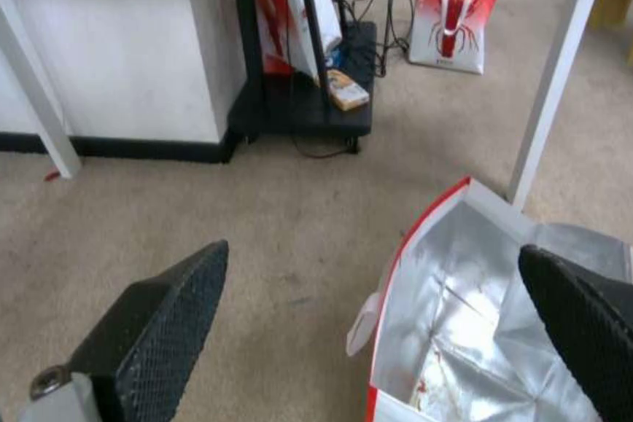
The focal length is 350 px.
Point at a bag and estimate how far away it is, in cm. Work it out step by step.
Pixel: (456, 3)
Endpoints: (416, 10), (486, 22)
Apparent span = sqrt((486 - 416)^2 + (22 - 10)^2) = 71 px
Actual span: about 25.2 cm
Distance from the camera = focal length * actual span / apparent span = 350 * 25.2 / 71 = 124.2 cm
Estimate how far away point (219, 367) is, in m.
0.643
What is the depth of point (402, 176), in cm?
98.9
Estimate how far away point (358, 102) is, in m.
1.043
